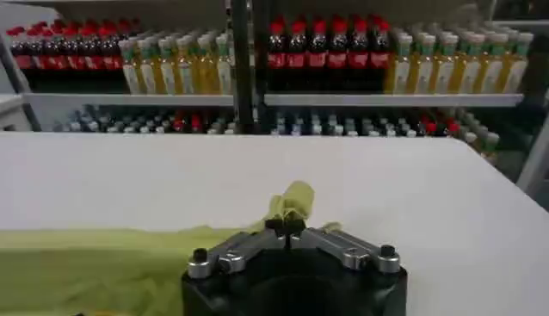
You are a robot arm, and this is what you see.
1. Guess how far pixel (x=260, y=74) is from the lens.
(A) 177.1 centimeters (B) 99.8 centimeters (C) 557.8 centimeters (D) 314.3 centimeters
(B)
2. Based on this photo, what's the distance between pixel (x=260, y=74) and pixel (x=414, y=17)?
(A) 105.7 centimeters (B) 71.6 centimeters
(B)
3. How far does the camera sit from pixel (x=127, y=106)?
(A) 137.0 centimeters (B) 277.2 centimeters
(A)
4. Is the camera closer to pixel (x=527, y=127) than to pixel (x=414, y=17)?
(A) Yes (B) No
(A)
